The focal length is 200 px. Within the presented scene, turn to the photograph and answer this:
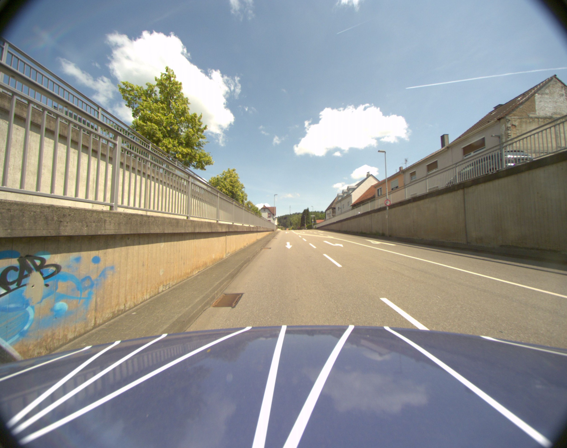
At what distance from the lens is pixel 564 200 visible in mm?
7079

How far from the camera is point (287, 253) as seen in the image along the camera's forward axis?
11.7m

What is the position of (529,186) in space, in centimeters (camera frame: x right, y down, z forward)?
(996, -162, 812)

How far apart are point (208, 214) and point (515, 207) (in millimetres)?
12788

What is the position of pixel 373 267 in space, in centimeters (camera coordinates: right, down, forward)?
(343, 157, 764)

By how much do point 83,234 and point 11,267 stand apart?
2.18 feet

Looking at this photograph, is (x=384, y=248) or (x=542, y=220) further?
(x=384, y=248)

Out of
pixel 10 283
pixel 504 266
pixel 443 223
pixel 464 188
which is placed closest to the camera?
pixel 10 283

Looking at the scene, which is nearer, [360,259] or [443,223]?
[360,259]

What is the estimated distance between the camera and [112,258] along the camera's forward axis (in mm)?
3054

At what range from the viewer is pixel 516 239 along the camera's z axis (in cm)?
857

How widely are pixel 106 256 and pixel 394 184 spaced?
35.4 meters

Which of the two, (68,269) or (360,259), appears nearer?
(68,269)

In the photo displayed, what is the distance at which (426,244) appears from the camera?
45.3ft

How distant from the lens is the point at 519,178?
27.7 ft

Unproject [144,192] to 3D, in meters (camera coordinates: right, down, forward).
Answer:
(-2.71, -0.66, 3.87)

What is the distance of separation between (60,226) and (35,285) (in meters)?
0.65

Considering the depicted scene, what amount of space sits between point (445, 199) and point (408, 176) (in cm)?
1805

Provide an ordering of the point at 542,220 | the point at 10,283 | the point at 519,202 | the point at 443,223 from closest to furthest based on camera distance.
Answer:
the point at 10,283 → the point at 542,220 → the point at 519,202 → the point at 443,223

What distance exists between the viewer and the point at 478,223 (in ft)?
33.5

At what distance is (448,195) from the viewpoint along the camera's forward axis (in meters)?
12.0

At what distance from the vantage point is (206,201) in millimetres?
6874

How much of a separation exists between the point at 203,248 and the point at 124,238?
3.33m
